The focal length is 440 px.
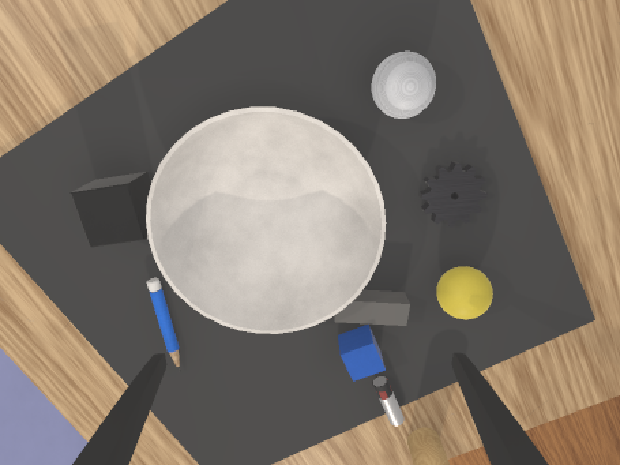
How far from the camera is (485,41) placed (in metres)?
0.313

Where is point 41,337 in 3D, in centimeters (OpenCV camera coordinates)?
(-24.4, 9.5, 39.3)

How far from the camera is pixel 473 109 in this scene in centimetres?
32.9

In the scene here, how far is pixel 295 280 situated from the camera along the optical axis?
0.360 meters

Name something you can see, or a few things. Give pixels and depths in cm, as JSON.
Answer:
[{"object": "cube", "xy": [360, 352], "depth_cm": 36.4}, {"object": "bowl", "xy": [266, 220], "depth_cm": 35.1}, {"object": "pen", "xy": [164, 319], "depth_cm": 37.4}, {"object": "ball", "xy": [404, 85], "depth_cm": 28.2}, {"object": "block", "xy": [376, 308], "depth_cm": 36.0}, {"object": "battery", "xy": [389, 400], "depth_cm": 40.1}]

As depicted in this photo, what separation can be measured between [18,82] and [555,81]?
0.391 meters

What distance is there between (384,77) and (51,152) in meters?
0.253

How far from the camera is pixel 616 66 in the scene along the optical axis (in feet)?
1.059

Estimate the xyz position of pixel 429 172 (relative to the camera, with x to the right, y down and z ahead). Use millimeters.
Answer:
(93, -46, 344)

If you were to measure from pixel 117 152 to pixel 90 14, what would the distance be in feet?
0.309

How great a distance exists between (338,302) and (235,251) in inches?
3.72

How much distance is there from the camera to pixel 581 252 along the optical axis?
37.2 centimetres

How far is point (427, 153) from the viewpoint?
0.339 meters

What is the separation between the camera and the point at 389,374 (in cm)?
40.8

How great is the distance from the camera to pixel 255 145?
1.062 ft
